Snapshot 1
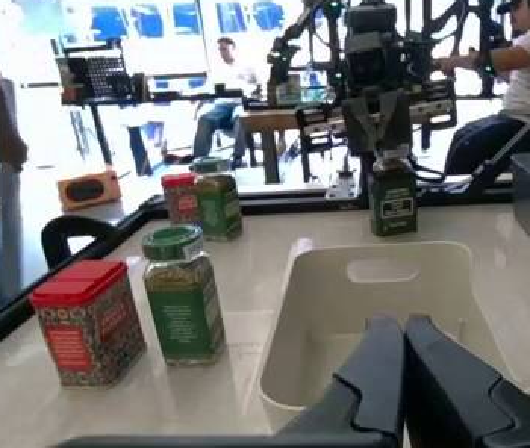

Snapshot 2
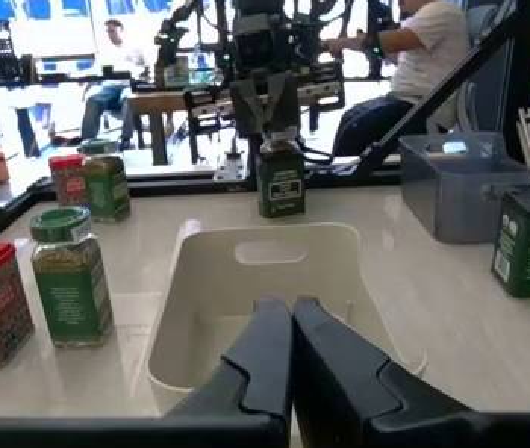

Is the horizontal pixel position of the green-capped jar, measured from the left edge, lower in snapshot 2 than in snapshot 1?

Yes

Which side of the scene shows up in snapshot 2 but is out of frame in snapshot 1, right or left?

Right

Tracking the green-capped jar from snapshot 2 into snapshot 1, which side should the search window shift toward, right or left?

Right

